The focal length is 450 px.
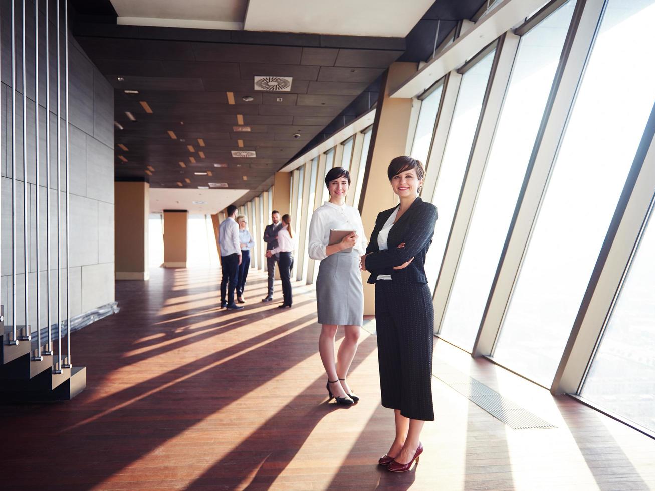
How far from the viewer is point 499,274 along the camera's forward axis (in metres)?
4.21

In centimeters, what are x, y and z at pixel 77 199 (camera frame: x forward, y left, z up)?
(535, 305, 56)

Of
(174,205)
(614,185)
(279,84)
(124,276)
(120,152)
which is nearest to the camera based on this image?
(614,185)

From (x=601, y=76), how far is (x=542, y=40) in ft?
2.99

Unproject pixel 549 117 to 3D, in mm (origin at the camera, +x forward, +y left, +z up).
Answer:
(3838, -1863, 1078)

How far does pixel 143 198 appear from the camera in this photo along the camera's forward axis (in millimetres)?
14922

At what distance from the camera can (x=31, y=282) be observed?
426cm

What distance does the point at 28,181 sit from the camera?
166 inches

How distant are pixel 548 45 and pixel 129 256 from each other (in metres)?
13.4

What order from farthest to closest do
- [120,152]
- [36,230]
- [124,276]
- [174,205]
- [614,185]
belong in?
[174,205], [124,276], [120,152], [614,185], [36,230]

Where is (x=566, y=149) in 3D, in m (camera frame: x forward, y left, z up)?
(3.86, -2.02, 0.82)

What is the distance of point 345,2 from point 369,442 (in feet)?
13.4

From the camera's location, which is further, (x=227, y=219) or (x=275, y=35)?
(x=227, y=219)

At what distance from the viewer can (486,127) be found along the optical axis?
16.0 feet

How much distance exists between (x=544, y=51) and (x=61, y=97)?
5.08 m

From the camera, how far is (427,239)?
6.94 feet

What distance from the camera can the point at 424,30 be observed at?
536 cm

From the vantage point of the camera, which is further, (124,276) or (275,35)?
(124,276)

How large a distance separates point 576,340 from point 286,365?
233 centimetres

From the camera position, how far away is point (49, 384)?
8.95 feet

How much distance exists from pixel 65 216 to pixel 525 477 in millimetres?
5011

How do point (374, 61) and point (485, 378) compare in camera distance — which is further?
point (374, 61)

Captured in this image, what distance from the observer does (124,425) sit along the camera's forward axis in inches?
104
